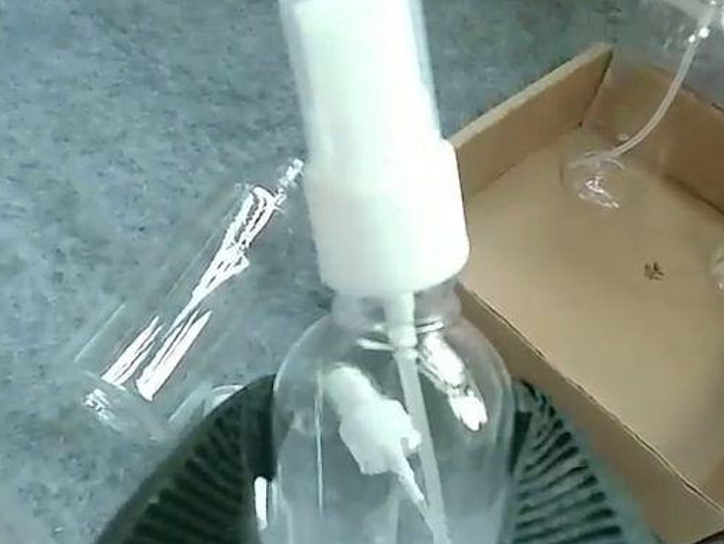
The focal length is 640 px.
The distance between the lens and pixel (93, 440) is 20.7 cm.
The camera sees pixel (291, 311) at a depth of 23.9 cm.
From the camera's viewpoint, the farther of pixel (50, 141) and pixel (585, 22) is pixel (585, 22).
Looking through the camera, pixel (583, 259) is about 26.3 cm away.
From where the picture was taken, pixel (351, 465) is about 10.8 cm away.
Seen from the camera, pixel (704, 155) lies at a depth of 27.9 cm.
